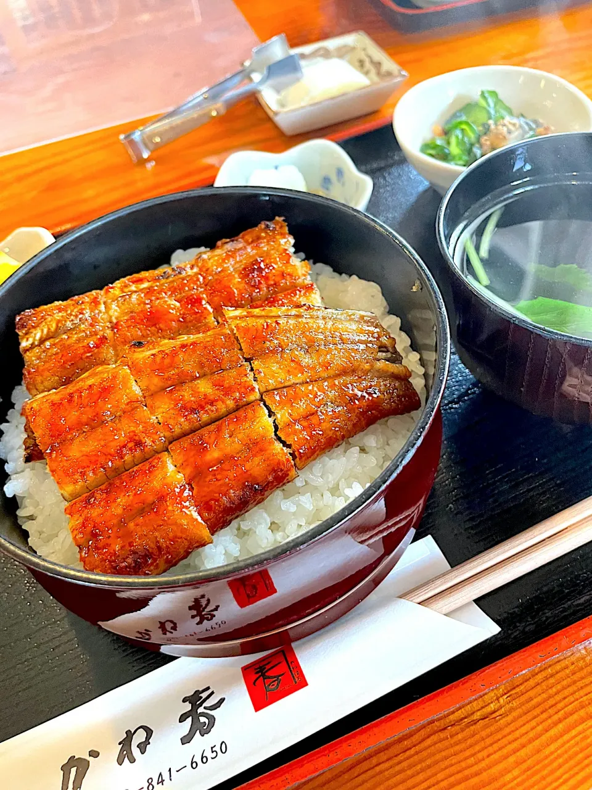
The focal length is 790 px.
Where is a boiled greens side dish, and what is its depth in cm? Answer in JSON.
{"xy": [480, 131], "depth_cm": 36.2}
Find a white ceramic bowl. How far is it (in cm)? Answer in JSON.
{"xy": [312, 166], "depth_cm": 36.5}
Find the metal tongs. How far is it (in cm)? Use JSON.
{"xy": [219, 98], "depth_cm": 41.0}
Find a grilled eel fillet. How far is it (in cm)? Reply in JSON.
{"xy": [210, 428], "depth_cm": 23.9}
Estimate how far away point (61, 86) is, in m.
0.49
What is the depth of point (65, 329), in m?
0.27
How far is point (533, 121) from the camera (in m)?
0.37
